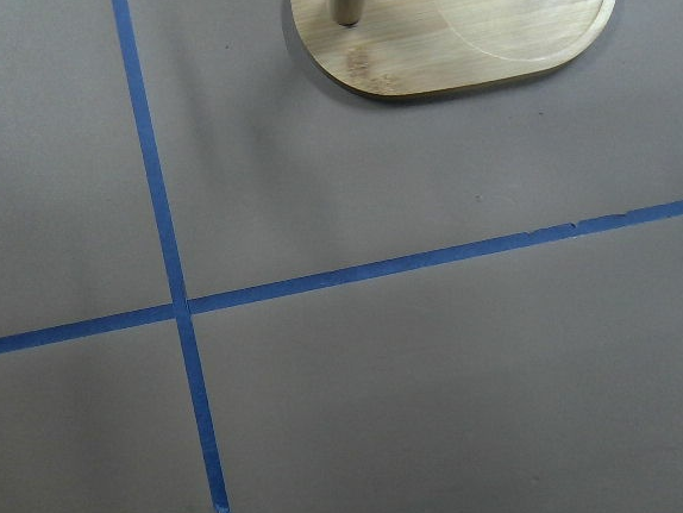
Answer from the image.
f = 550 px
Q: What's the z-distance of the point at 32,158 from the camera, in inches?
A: 14.1
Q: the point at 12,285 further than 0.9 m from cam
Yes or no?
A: no
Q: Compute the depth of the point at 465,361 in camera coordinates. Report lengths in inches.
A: 14.5
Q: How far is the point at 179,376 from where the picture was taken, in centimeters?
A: 35.9
